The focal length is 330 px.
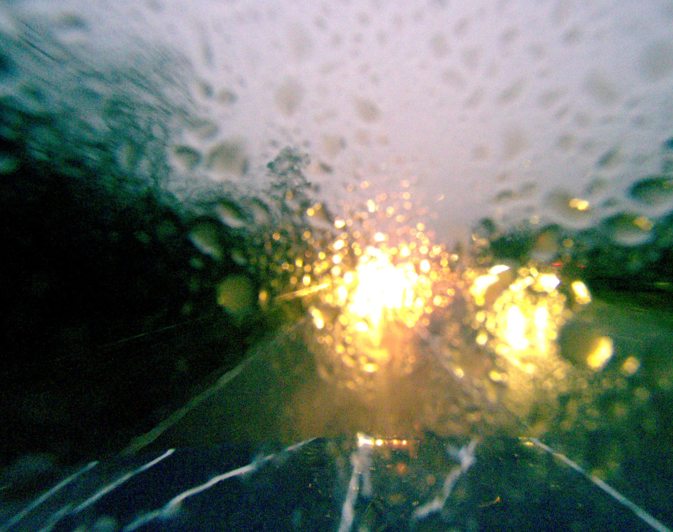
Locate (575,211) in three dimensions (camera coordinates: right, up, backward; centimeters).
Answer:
(175, 40, -225)

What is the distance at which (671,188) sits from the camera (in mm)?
46423

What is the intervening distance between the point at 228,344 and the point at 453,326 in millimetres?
5934

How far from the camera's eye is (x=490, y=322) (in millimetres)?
9349

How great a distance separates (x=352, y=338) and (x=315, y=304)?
878 cm

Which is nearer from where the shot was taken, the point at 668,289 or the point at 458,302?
the point at 668,289

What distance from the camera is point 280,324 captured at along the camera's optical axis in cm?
1060

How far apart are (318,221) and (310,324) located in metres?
56.5

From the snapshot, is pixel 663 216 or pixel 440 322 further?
pixel 663 216

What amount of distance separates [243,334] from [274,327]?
1455 millimetres

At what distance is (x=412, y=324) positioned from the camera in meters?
9.48

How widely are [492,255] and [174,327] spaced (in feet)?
229

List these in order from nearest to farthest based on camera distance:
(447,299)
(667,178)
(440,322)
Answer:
(440,322)
(447,299)
(667,178)

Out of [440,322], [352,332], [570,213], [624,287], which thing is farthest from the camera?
[624,287]

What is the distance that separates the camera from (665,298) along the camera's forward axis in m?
9.85

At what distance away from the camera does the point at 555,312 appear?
10.7 metres

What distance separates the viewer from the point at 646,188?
46420 millimetres

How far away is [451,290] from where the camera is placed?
73.1 ft

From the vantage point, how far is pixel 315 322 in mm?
10654

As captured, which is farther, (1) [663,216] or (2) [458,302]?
(1) [663,216]

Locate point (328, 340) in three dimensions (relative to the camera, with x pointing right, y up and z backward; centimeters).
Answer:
(-20, -180, -792)

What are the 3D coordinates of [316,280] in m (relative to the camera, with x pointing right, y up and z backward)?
(-3.09, -2.42, -52.59)

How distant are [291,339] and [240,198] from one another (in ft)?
77.1
